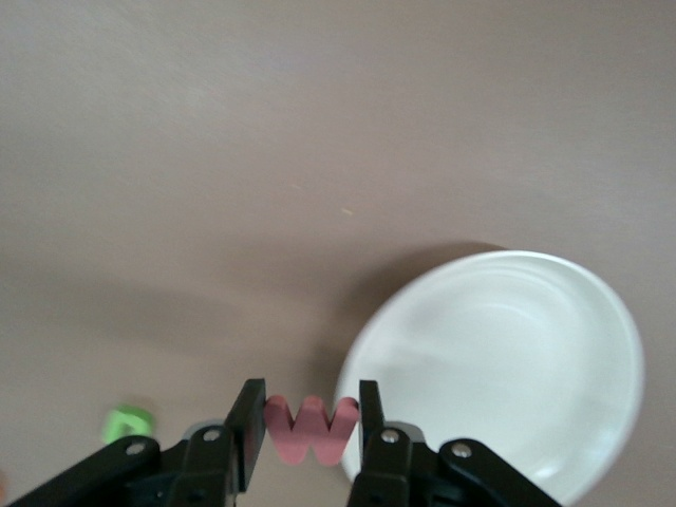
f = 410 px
Question: please estimate depth for the point at column 204, row 317
Use metres. No need to be exact. Leave out the unit.
Answer: 0.25

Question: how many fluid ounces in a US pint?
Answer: 16 fluid ounces

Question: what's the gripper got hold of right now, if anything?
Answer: It has a pink W-shaped piece between its two black fingers.

Question: If I'm looking through this camera, how far away is the round cream-beige plate seen at column 549, row 349 in metres? No need to be exact. Leave out the unit.
Answer: 0.27

Question: What's the depth to the point at column 280, row 353 in metres? No need to be exact. Leave out the unit.
Answer: 0.26

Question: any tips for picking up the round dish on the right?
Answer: Grip it gently by the rim and keep it level, since the glossy surface could slip.

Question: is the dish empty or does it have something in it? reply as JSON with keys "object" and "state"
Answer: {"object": "dish", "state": "empty"}

